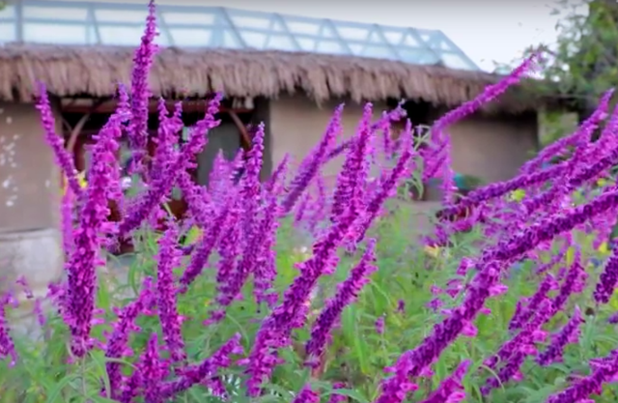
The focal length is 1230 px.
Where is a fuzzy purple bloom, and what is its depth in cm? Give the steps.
Position in the image: (91, 235)
Endpoints: (73, 353), (112, 115)
Size in the image = sqrt((112 - 73)**2 + (353 - 115)**2) = 241 px
Actual size ~ 24.0 cm
Distance from the camera = focal length * actual size / size in the image = 1230 * 24.0 / 241 = 122.5 cm
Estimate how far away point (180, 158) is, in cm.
131.7
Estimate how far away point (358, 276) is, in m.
1.26
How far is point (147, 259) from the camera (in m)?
1.39
